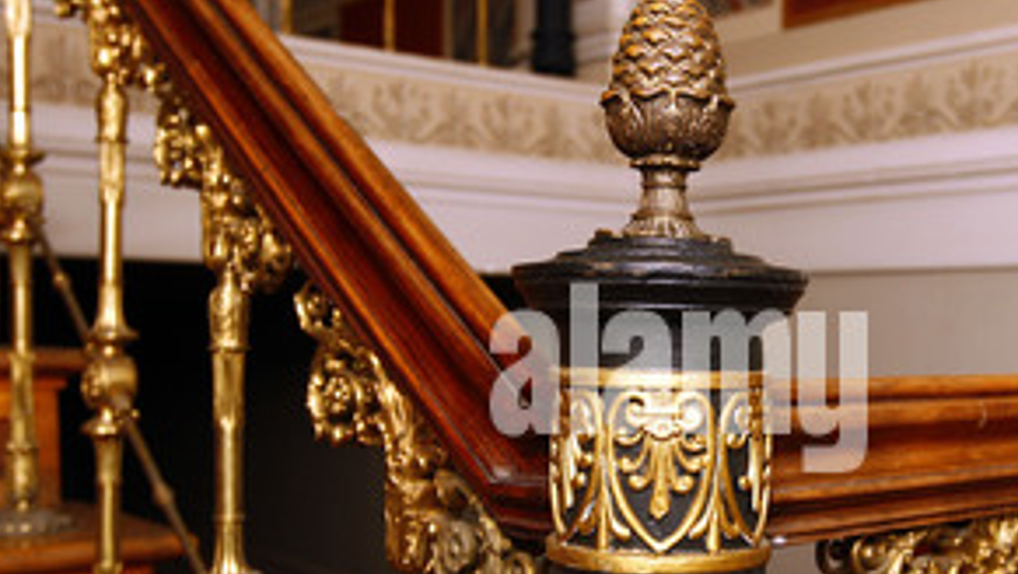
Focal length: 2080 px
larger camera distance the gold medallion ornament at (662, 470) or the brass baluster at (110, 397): the brass baluster
